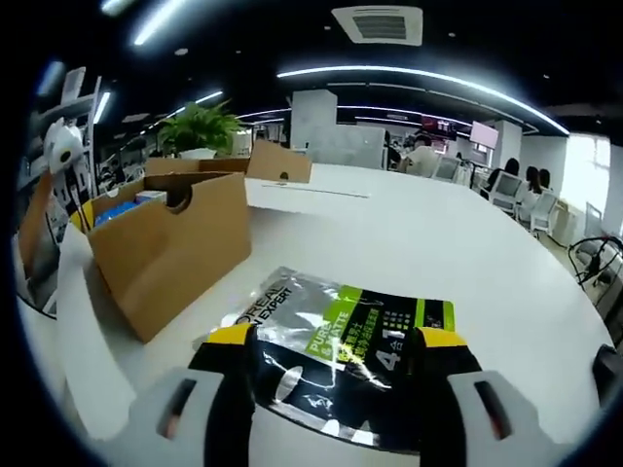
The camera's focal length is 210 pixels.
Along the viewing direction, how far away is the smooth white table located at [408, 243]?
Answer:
25.9cm
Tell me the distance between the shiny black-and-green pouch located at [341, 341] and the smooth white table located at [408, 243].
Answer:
18.0cm
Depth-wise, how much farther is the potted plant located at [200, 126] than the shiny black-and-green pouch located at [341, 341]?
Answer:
46.9cm
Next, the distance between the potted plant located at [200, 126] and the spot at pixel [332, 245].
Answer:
74.5cm
